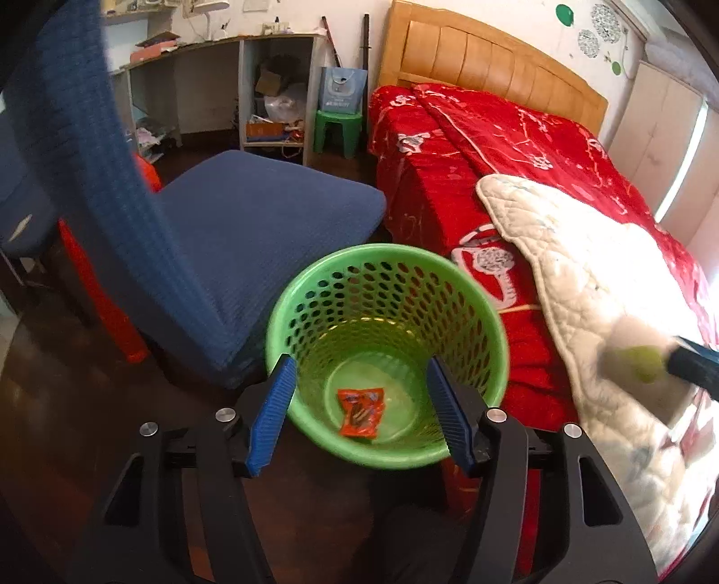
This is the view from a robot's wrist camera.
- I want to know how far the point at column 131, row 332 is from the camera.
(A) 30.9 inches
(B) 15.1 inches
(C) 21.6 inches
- (C)
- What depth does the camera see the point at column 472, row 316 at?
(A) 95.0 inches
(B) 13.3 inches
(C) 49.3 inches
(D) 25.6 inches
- (B)
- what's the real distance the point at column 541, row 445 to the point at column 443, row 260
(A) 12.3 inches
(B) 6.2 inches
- (A)
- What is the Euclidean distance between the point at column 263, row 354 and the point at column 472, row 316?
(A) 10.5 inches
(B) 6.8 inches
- (A)
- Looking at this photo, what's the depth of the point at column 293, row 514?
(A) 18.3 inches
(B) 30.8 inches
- (A)
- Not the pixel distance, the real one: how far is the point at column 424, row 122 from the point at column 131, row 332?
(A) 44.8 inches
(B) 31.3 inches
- (A)
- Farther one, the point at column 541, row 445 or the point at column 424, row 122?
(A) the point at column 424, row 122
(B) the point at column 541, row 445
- (A)
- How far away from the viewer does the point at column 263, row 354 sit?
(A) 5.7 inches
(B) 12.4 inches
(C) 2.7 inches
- (B)
